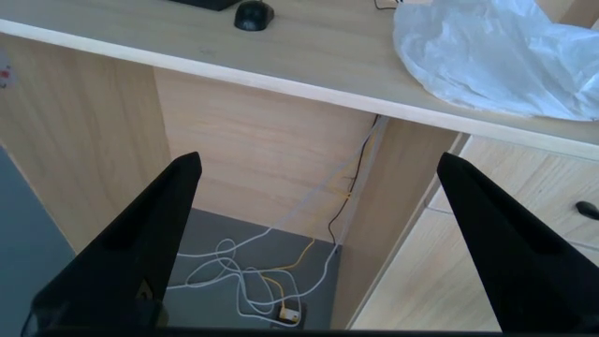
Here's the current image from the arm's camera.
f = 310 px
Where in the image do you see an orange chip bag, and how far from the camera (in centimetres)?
I don't see an orange chip bag.
How far are the spot at pixel (277,291) and the spot at pixel (290,92) from each other?
94 cm.
Point to the shopping bag.
(496,47)
